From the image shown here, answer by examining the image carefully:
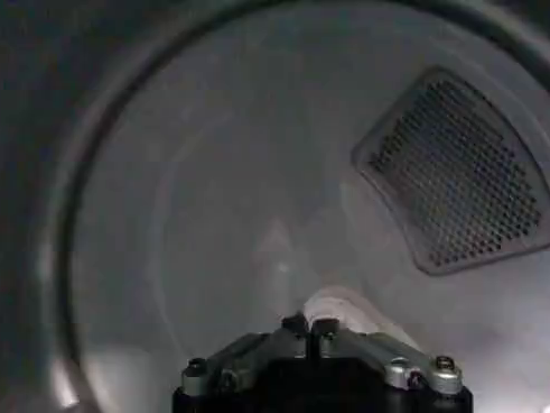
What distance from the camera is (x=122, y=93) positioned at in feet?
1.438

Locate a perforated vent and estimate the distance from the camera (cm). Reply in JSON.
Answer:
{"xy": [454, 170], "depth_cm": 42.5}

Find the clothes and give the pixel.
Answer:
(359, 314)

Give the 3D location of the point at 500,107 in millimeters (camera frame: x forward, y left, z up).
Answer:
(419, -261, 115)

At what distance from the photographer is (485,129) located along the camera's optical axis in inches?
16.48

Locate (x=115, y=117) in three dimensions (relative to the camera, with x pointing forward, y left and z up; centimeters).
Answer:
(44.1, 18.7, 10.5)

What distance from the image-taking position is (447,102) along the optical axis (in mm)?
429

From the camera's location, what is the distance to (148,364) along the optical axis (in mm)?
426

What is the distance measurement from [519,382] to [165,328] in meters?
0.411

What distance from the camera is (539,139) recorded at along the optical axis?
0.412 meters

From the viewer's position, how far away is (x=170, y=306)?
45.3 cm

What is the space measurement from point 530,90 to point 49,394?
62.0cm

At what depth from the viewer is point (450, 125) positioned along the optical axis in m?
0.427

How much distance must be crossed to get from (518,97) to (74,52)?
487 mm

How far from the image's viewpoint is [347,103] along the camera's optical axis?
1.470ft

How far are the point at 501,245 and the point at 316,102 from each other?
0.272m
